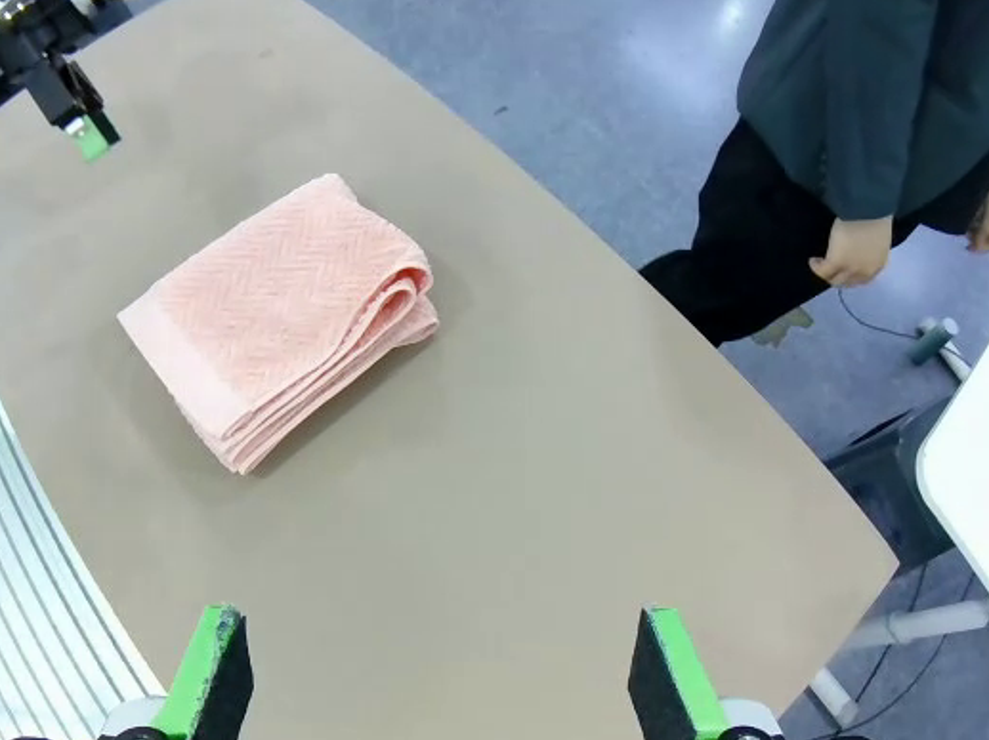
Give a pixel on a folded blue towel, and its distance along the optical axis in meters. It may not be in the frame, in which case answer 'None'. None
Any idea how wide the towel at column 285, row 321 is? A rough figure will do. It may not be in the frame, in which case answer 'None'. 0.25 meters
